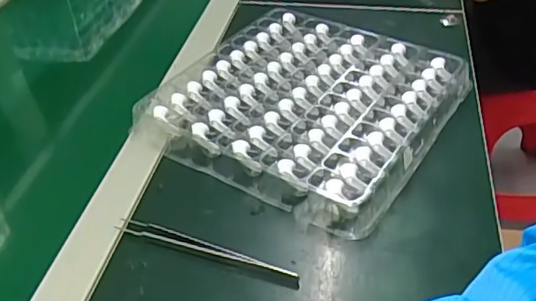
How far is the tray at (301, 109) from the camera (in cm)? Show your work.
Edge pixels: (144, 96), (387, 211)
True span parallel to the image plane ≈ 27.0 cm
Apparent span = √((387 - 144)² + (211 - 96)²) = 269 px
Focal length ≈ 560 px
Distance = focal length · true span / apparent span = 560 · 27.0 / 269 = 56.2 cm
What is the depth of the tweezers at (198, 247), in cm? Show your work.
Edge pixels: (117, 225), (297, 274)
True span parallel to the image plane ≈ 14.4 cm
Apparent span = √((297 - 117)² + (274 - 225)²) = 187 px
Distance = focal length · true span / apparent span = 560 · 14.4 / 187 = 43.1 cm
